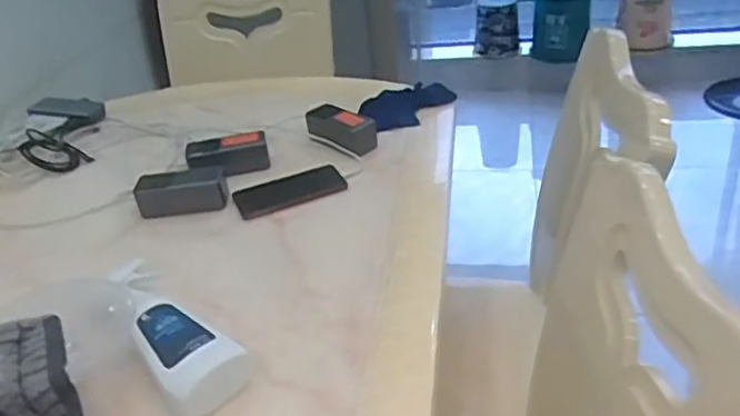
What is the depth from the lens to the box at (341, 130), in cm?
115.9
